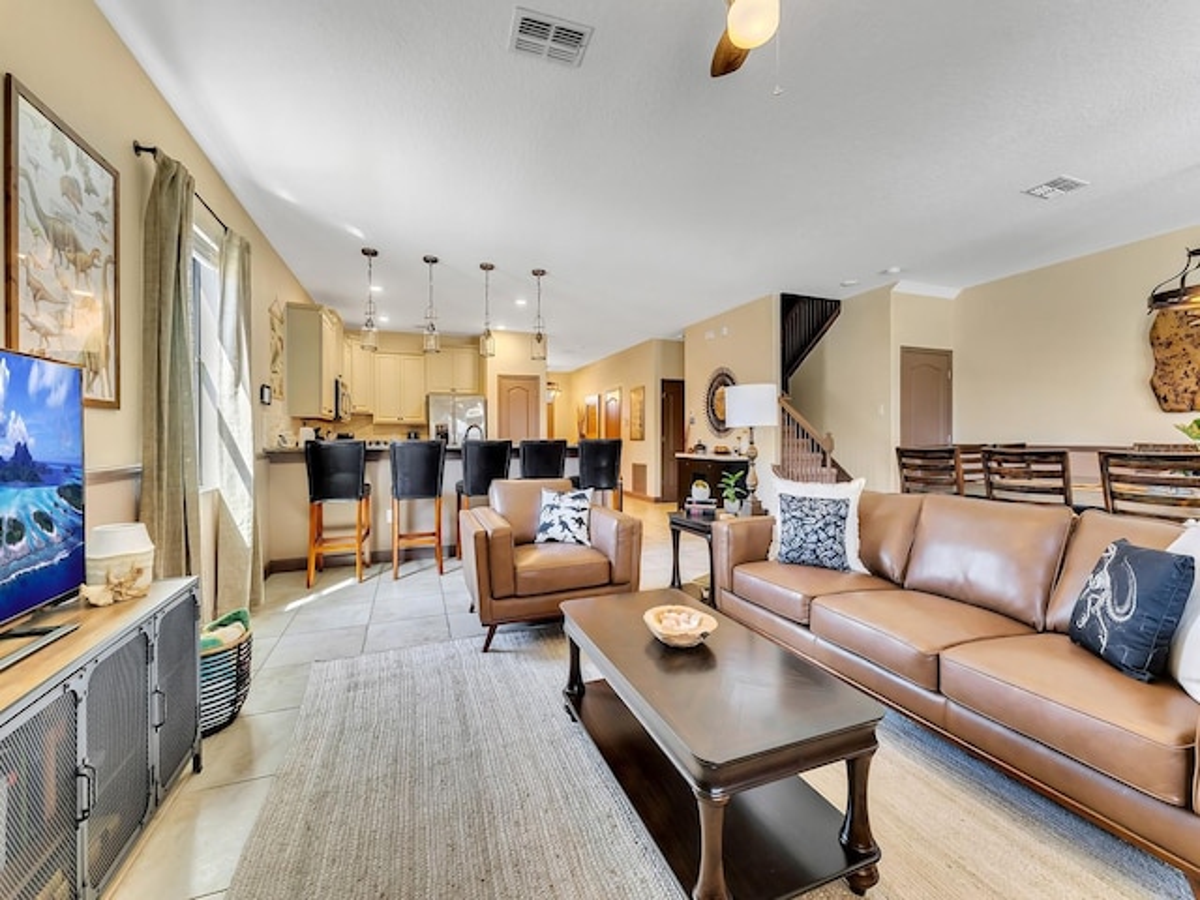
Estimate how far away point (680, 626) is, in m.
1.667
